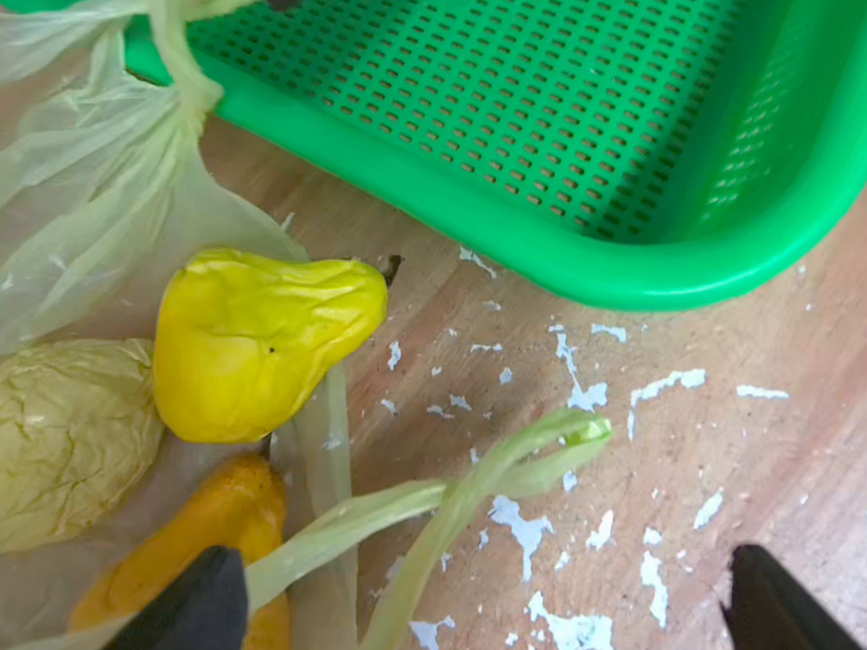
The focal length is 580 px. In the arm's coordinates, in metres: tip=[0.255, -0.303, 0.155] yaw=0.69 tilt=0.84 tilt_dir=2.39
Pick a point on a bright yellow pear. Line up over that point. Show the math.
Bright yellow pear: at (265, 345)
Going straight down, the gripper lands at: (538, 521)
Error right in the picture ≈ -0.091 m
Error up in the picture ≈ 0.056 m
Picture right, in the arm's axes = (cos(yaw), sin(yaw)) = (cos(0.69), sin(0.69)) = (0.771, 0.637)
Picture up, in the arm's axes = (-sin(yaw), cos(yaw)) = (-0.637, 0.771)
Move = error right · picture right + error up · picture up = -0.091 · (0.771, 0.637) + 0.056 · (-0.637, 0.771) = (-0.106, -0.015) m
Target = tip + move = (0.255, -0.303) + (-0.106, -0.015) = (0.149, -0.318) m
Distance to move = √((-0.106)² + (-0.015)²) = 0.107 m
Lined up before moving (within 0.02 m)? 0.107 ≥ 0.02, so no
